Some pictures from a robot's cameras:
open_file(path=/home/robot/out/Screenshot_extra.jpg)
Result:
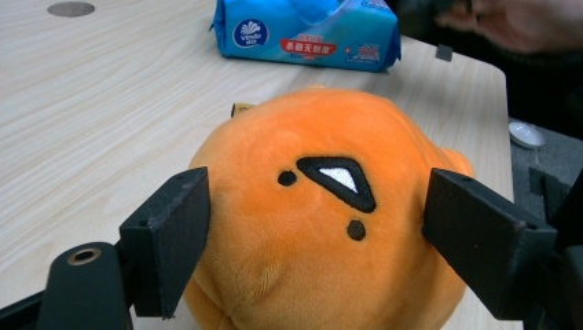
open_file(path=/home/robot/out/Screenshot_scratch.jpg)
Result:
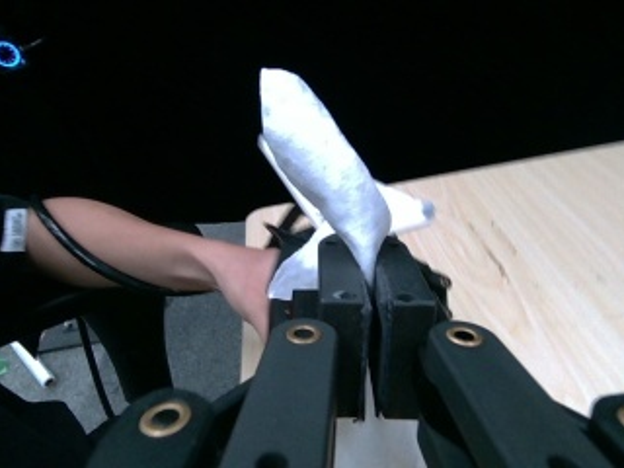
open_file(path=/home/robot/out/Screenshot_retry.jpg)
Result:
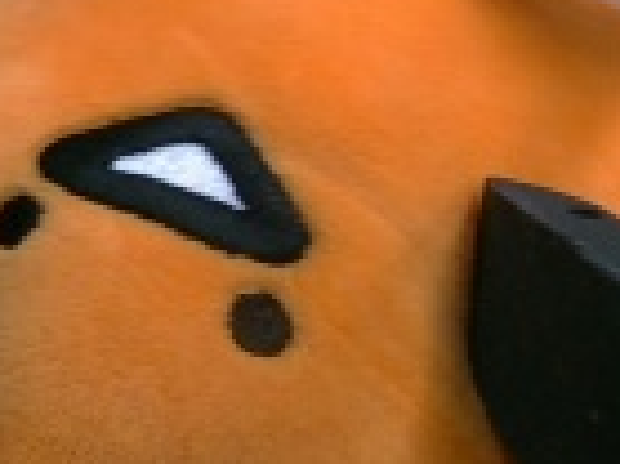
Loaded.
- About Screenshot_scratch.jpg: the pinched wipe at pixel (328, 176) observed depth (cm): 9
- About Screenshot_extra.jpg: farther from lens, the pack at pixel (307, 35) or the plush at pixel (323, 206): pack
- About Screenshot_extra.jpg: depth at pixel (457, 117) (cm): 31
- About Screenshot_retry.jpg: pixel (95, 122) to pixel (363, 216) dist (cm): 3
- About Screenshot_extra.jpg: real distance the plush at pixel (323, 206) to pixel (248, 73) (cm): 25
